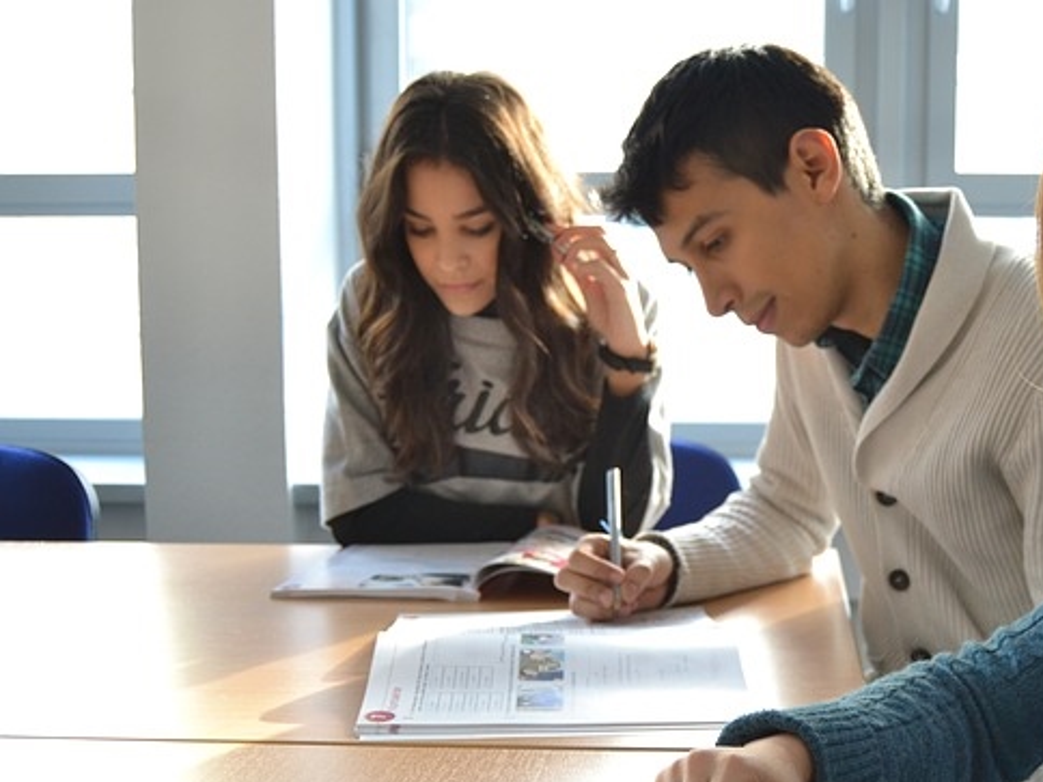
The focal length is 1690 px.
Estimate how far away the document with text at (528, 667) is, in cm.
154.2
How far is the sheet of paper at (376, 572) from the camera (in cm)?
199.8
